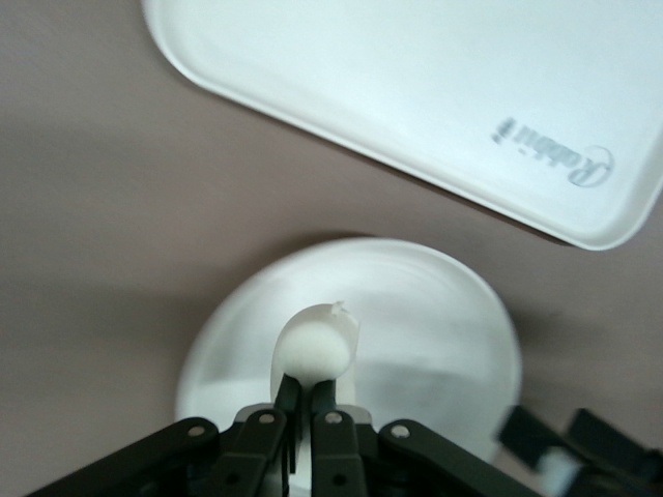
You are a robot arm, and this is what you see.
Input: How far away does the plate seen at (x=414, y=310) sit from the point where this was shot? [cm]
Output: Its depth is about 23.7 centimeters.
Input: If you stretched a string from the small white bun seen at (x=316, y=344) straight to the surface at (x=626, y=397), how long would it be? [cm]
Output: Around 28.8 centimeters, point to point.
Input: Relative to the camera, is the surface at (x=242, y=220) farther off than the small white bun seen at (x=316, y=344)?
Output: Yes.
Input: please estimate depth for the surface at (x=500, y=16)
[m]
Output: It's about 0.208 meters away.
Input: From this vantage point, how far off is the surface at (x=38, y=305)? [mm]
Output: About 202 millimeters.
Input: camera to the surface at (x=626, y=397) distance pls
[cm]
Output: Its depth is about 30.0 centimeters.
